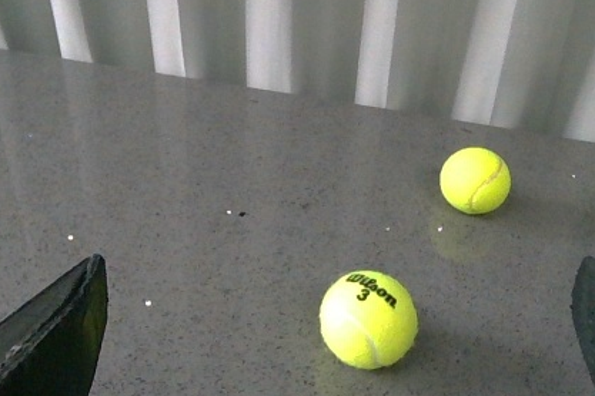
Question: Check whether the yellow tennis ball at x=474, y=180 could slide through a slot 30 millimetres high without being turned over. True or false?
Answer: False.

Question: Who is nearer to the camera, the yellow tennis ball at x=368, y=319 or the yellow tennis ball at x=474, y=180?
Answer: The yellow tennis ball at x=368, y=319.

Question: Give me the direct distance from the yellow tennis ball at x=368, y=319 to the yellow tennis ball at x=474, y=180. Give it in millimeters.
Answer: 220 millimetres.

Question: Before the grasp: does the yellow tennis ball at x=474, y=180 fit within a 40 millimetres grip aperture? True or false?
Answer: False.

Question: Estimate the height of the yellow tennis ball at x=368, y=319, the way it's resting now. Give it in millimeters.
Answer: 56 millimetres.

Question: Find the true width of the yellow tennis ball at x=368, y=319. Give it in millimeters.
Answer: 65 millimetres.

